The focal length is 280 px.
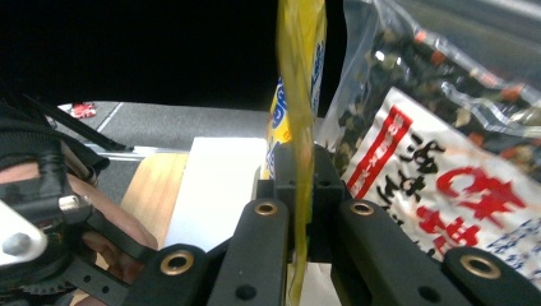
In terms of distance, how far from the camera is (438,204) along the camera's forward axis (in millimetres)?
131

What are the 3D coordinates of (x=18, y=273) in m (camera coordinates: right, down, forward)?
(-0.112, 0.054, 0.123)

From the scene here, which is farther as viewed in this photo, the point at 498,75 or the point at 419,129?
the point at 419,129

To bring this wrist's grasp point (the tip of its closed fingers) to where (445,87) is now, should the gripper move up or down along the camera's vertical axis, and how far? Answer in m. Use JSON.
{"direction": "up", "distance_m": 0.037}

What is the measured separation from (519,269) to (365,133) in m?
0.089

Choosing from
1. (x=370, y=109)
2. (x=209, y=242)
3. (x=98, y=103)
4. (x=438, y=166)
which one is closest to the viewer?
(x=438, y=166)

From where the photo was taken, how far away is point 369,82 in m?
0.149

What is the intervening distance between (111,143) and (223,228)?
3.955 ft

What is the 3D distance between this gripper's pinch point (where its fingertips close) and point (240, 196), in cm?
20.9

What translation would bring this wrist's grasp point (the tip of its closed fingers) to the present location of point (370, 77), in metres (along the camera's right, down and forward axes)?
(0.045, -0.049, 0.036)

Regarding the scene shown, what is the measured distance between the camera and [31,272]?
124 mm

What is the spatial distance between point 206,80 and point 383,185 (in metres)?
1.110

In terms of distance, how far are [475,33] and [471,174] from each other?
5.6cm

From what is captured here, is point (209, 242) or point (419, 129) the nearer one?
point (419, 129)

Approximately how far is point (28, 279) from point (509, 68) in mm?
217

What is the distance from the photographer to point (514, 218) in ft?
0.359

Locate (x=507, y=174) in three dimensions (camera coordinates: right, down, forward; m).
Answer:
(0.092, 0.008, 0.106)

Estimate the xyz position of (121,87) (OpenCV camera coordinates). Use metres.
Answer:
(-0.619, -0.278, 1.157)

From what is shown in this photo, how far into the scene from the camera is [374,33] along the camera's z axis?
0.473ft

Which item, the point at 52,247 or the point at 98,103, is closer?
the point at 52,247

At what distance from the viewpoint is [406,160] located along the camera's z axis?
138 millimetres

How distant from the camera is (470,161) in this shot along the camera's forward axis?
0.115m

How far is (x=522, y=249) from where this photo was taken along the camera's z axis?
0.111 metres

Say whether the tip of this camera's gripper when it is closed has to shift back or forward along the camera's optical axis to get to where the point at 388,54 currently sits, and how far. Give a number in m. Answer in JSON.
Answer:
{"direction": "forward", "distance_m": 0.025}

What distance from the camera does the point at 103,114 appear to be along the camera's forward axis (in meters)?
1.519

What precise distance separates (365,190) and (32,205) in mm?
161

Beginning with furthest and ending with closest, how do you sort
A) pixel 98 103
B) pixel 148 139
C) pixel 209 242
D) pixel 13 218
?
pixel 98 103
pixel 148 139
pixel 209 242
pixel 13 218
